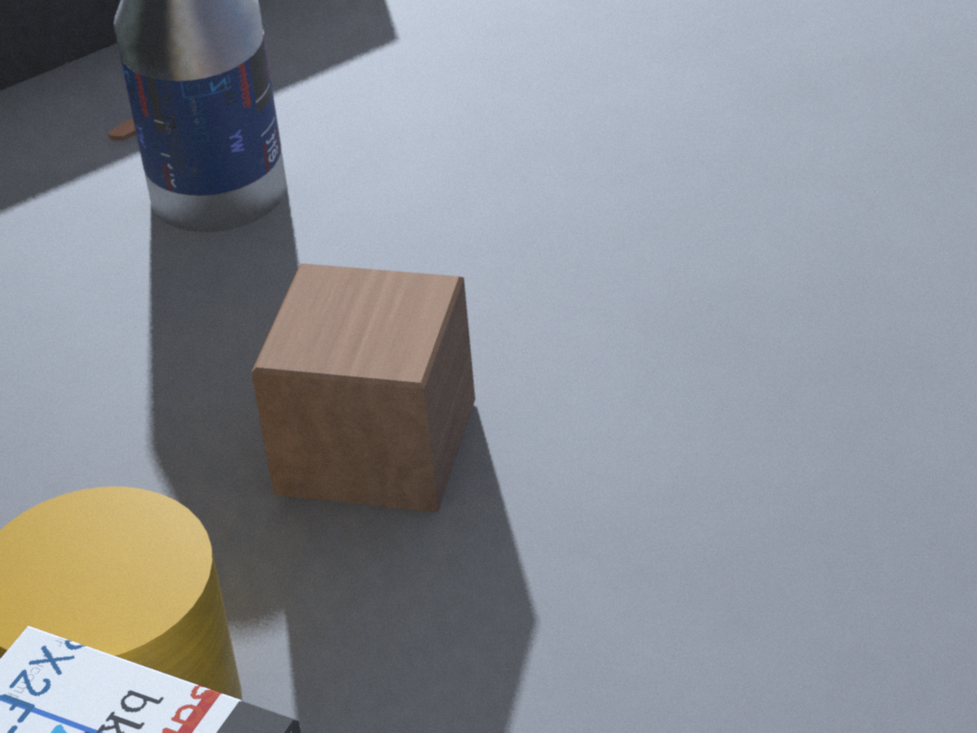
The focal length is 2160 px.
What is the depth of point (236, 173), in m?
0.70
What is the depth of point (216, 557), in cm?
60.0
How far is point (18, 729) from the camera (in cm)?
47.1
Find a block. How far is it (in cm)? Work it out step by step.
Pixel: (366, 386)
Opposite edges: (353, 502), (373, 269)
Size in the image = sqrt((373 - 353)^2 + (502 - 269)^2) = 234 px
Actual size: about 6.6 cm
Distance from the camera = focal length * actual size / size in the image = 2160 * 6.6 / 234 = 60.9 cm
